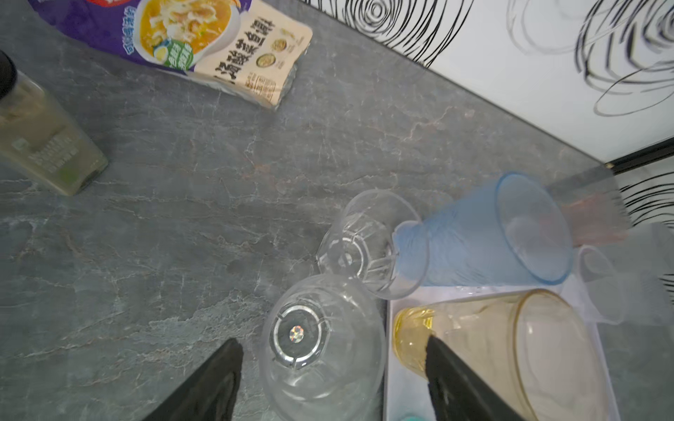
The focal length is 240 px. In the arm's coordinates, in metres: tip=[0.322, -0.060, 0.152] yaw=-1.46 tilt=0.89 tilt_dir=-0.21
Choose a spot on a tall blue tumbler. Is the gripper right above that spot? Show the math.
Tall blue tumbler: pixel (499, 235)
Where the gripper would land: (279, 325)
Offset right in the picture ≈ 0.122 m
Offset up in the picture ≈ 0.056 m
Picture right, in the arm's axes = (cos(yaw), sin(yaw)) = (cos(-1.46), sin(-1.46)) = (0.111, -0.994)
Picture up, in the arm's axes = (-sin(yaw), cos(yaw)) = (0.994, 0.111)
Move = offset right * picture right + offset up * picture up = 0.122 * (0.111, -0.994) + 0.056 * (0.994, 0.111) = (0.069, -0.115) m
Target = tip + move = (0.322, -0.060) + (0.069, -0.115) = (0.391, -0.175) m
Length of the move = sqrt(0.069^2 + (-0.115)^2) = 0.134 m
Lined up (within 0.02 m)? 0.134 >= 0.02, so no
